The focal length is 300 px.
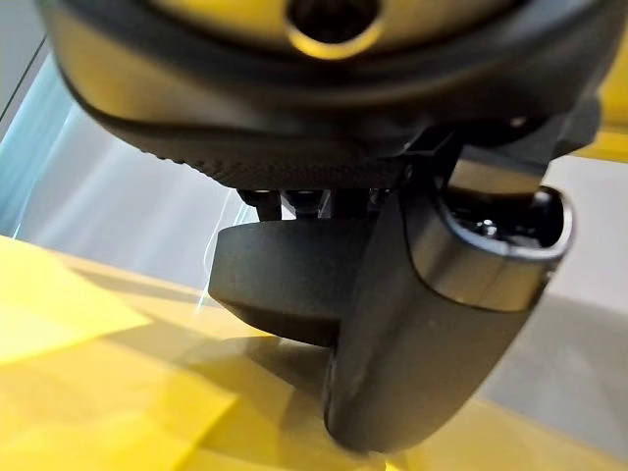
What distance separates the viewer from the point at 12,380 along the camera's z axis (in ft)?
0.277

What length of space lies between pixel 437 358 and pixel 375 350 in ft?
0.044

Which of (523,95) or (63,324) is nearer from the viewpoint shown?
(523,95)

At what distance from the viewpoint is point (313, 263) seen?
9.1cm

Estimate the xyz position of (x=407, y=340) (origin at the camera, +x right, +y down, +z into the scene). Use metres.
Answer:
(0.016, 0.020, 0.062)

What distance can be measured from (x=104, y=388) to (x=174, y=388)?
0.067 ft

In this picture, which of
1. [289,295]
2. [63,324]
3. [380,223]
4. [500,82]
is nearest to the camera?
[500,82]

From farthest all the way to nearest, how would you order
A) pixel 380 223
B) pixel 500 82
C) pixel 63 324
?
1. pixel 63 324
2. pixel 380 223
3. pixel 500 82

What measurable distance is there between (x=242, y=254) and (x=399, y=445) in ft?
0.255

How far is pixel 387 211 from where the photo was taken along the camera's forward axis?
0.066 metres

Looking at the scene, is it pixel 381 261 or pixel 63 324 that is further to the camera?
pixel 63 324

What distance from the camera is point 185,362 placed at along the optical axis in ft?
0.375

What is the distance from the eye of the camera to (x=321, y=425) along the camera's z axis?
0.092 meters

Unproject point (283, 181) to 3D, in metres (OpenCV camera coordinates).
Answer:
(-0.013, -0.019, 0.084)

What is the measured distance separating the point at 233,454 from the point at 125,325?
9.9 centimetres

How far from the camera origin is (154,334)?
0.137m

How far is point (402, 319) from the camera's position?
0.199 feet

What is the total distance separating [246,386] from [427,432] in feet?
0.198

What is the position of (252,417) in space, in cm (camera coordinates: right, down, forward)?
(-2.4, 5.3, 9.2)

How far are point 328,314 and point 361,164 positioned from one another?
0.045 meters

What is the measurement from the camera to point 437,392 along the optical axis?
0.235 feet

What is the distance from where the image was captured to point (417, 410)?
0.075 meters

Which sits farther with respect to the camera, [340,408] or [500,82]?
[340,408]
